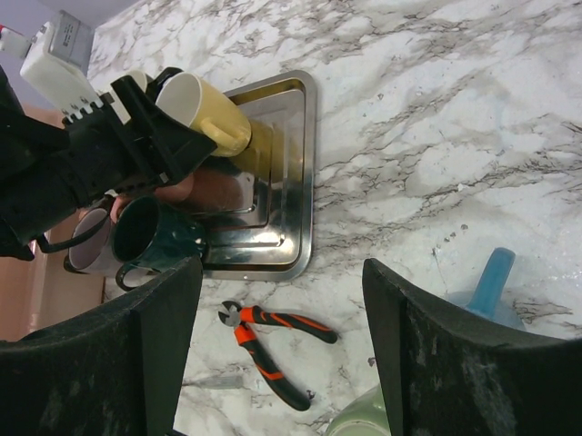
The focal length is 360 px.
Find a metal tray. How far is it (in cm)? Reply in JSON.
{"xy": [257, 220], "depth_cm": 44.6}
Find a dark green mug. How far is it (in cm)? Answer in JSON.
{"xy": [155, 235], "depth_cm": 40.8}
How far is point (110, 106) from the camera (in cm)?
29.6
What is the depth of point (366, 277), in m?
0.14
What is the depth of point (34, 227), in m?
0.27
